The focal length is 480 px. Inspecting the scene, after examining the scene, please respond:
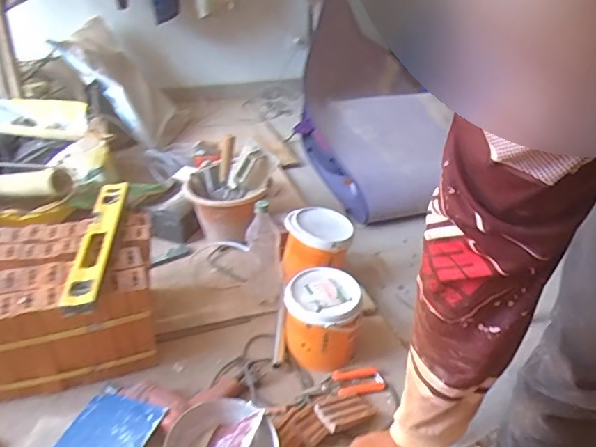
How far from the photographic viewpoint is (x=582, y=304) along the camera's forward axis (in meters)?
0.536

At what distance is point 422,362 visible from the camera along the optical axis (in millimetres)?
448

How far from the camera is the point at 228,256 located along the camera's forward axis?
1338 mm

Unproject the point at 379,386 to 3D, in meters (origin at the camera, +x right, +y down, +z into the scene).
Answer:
(0.167, 0.338, 1.013)

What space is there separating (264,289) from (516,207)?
3.074ft

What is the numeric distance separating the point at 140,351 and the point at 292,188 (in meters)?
0.862

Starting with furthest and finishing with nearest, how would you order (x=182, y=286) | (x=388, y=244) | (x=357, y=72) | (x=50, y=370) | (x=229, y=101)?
(x=229, y=101)
(x=357, y=72)
(x=388, y=244)
(x=182, y=286)
(x=50, y=370)

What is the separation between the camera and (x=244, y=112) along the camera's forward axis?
7.512ft

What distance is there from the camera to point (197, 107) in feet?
7.458

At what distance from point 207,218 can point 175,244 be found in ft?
0.455

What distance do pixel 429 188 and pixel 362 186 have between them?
23.0 centimetres

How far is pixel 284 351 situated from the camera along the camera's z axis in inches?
40.91

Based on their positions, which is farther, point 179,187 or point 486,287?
point 179,187

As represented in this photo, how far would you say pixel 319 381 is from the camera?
101.6cm

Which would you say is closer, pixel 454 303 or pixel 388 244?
pixel 454 303

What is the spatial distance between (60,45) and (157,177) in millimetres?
705

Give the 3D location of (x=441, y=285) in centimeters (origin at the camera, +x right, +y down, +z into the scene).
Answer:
(11.5, 5.0, 39.6)

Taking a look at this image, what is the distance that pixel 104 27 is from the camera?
70.73 inches

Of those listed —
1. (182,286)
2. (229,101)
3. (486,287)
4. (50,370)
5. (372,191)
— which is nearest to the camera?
(486,287)

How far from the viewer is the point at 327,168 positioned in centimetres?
184.1

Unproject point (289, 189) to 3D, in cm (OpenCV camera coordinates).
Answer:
(-3.2, -11.8, 168.8)

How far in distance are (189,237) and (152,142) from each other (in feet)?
2.377
